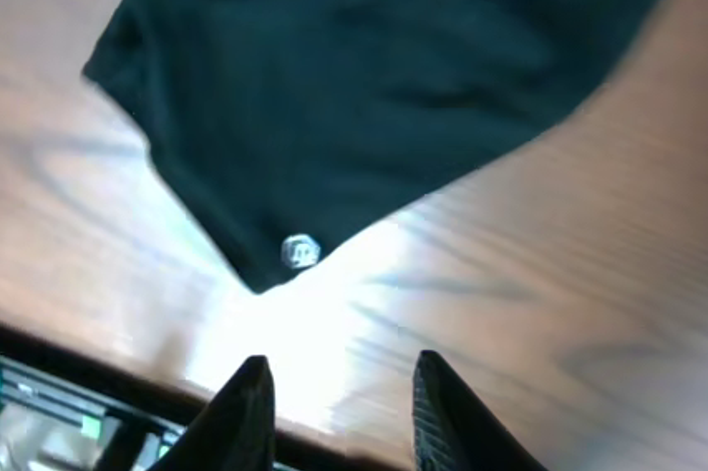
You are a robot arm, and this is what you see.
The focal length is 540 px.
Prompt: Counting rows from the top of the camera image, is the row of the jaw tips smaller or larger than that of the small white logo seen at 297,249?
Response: larger

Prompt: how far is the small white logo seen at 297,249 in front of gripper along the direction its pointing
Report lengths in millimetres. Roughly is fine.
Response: 180

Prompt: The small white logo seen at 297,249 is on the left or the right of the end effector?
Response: left

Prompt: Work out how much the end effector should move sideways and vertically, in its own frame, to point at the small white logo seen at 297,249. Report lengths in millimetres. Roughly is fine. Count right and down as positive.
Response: -24, 74

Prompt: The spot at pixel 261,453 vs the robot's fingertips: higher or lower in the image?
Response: lower

